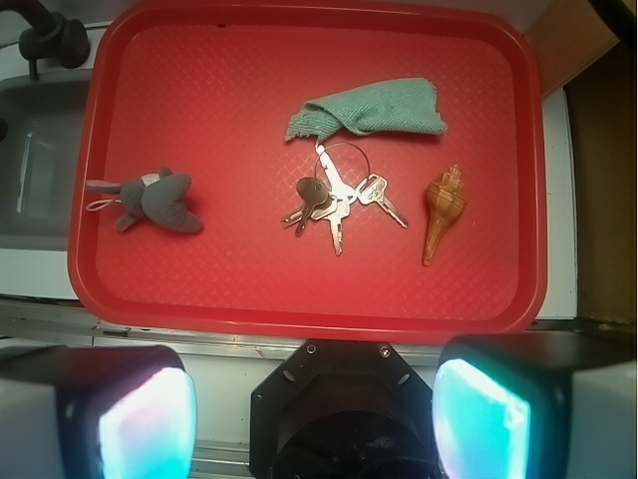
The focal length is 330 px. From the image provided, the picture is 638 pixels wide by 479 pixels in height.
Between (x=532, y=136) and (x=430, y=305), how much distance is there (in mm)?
179

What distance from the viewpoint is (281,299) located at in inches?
11.25

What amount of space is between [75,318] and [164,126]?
19.4 cm

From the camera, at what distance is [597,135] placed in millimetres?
269

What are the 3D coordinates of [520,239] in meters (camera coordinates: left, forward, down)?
(-0.195, 0.285, -0.005)

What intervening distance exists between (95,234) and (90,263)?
2.7cm

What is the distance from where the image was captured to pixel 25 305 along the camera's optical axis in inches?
11.38

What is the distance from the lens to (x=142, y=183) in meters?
0.260

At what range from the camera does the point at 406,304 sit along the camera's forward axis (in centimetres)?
28.4

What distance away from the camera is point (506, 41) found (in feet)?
0.967

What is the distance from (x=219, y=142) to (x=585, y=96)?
0.346 m

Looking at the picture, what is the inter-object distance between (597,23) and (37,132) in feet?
1.635

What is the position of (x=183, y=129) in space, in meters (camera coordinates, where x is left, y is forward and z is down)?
(0.110, 0.299, -0.106)

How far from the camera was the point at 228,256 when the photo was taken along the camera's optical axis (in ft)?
0.949

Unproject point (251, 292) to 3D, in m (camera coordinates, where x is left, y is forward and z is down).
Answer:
(0.045, 0.287, 0.042)

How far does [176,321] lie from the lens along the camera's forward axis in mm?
276

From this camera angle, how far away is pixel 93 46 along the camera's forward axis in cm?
30.9

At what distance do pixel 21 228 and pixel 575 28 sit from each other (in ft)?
1.721
